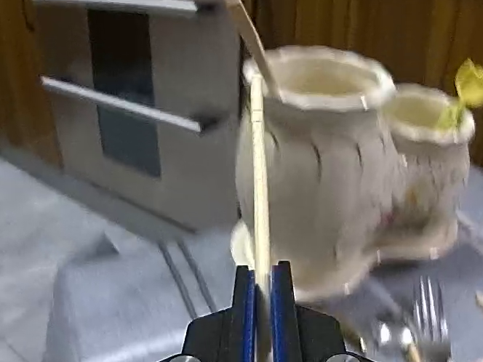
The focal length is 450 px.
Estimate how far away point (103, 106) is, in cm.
87.7
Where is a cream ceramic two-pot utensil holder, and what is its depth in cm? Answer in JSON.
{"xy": [335, 170], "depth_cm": 23.4}
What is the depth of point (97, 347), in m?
0.258
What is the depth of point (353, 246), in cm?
27.3
